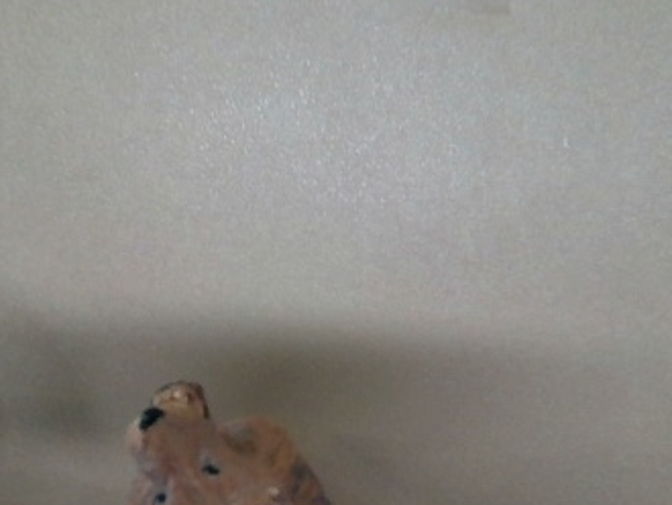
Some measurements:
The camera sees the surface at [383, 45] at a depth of 20.1 cm.
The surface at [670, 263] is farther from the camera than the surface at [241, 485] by 9.3 cm.
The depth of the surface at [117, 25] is 20.0 cm.
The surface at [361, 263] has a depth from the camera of 20.2 cm.
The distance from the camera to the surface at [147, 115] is 20.1 cm.
